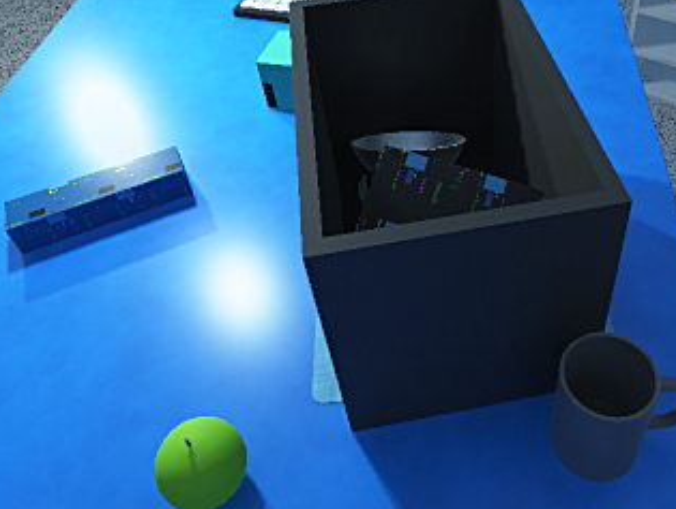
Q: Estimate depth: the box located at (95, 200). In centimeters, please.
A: 74.3cm.
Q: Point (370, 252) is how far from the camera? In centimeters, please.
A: 40.8cm.
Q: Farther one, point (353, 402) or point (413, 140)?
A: Point (413, 140).
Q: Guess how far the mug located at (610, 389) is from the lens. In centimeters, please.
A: 53.1cm.
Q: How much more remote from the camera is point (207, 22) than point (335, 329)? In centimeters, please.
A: 55.7cm.
